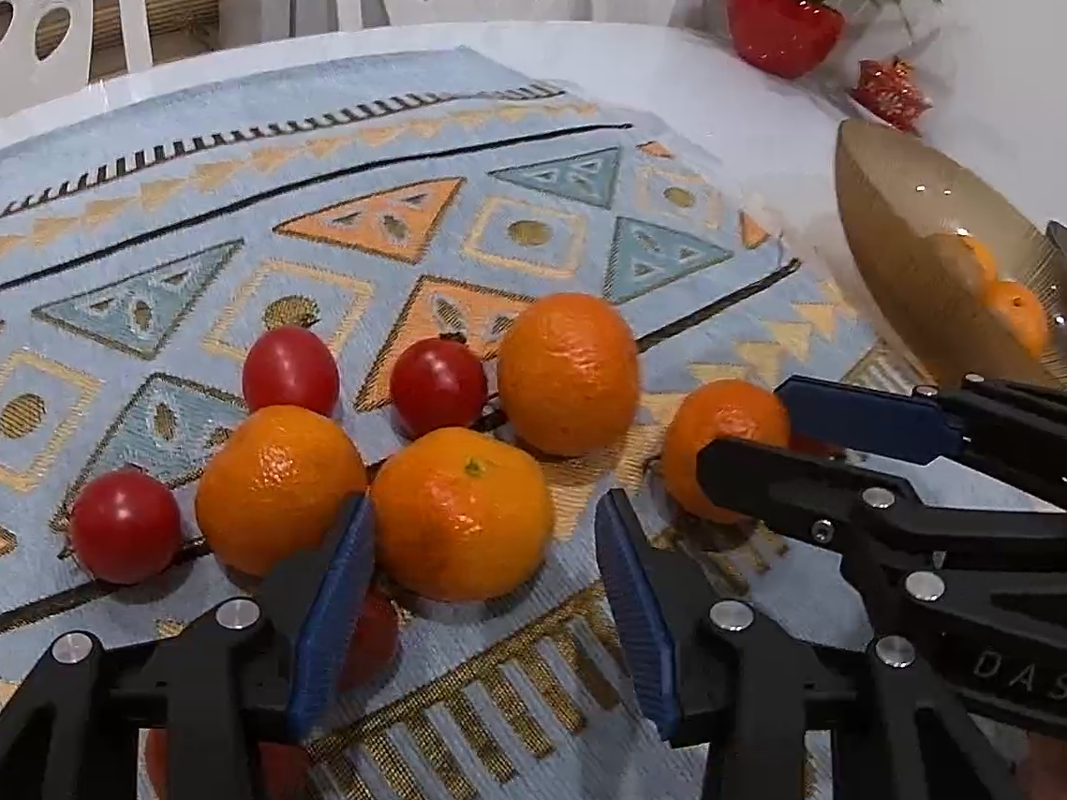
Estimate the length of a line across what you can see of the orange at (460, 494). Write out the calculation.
Real span ≈ 4.1 cm
Edge pixels: (453, 428), (473, 603)
Span in pixels = √((473 - 453)² + (603 - 428)²) = 176 px
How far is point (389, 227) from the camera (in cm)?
21.9
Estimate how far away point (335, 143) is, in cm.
25.4
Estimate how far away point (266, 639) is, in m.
0.073
